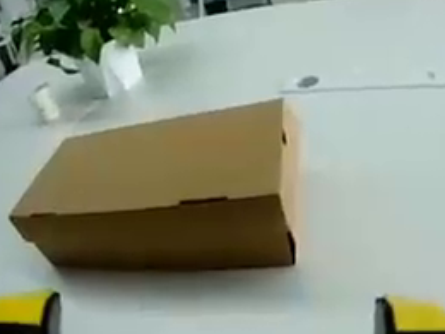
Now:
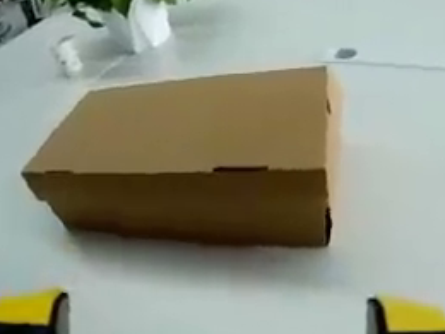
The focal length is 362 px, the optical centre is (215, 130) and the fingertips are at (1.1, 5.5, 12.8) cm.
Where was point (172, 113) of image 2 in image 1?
[142, 154]
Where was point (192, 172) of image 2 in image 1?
[164, 206]
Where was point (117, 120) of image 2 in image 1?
[94, 163]
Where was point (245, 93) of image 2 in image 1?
[208, 130]
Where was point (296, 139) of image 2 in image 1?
[254, 169]
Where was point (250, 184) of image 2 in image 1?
[216, 213]
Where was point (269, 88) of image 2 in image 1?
[230, 124]
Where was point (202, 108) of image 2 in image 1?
[170, 148]
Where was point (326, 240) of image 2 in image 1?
[292, 260]
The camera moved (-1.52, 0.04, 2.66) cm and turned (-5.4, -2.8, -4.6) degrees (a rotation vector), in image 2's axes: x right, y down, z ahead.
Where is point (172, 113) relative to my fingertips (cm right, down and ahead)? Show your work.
Same point in image 1: (142, 154)
Lens distortion: small
With the camera's turn undone = (142, 154) rotated by (5.4, 2.8, 4.6) degrees = (160, 115)
Parallax in x = 160 - 172 = -12 px
Pixels from centre = 160 - 215 = -55 px
Depth = (focal length * move right - pixels from centre * move ahead) / parallax = (362 * (-1.52) - (-55) * 2.66) / (-12) = (-550.24 - (-146.3)) / (-12) = -403.94 / (-12) = 33.7 cm
Right of the camera = (x - centre x) * depth / focal length = (172 - 215) * 33.7 / 362 = -4.0 cm
Down from the camera = (y - centre y) * depth / focal length = (113 - 130) * 33.7 / 362 = -1.6 cm
From the fingertips = (right, down, depth) - fingertips = (-4.0, -1.6, 33.7) - (1.1, 5.5, 12.8) = (-5.1, -7.1, 20.9) cm
Would closing now pinch that exact spot? no
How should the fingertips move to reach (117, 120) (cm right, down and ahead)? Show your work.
Same point in image 1: (94, 163)
Lens distortion: small
With the camera's turn undone = (94, 163) rotated by (5.4, 2.8, 4.6) degrees = (113, 120)
Parallax in x = 113 - 117 = -4 px, too small to triangulate
Estimated depth ≈ 36.1 cm
Right of the camera ≈ -10.1 cm
Down from the camera ≈ -1.0 cm
From the fingertips = (right, down, depth) - fingertips = (-10.1, -1.0, 36.1) - (1.1, 5.5, 12.8) = (-11.2, -6.5, 23.3) cm
Would closing now pinch that exact spot? no
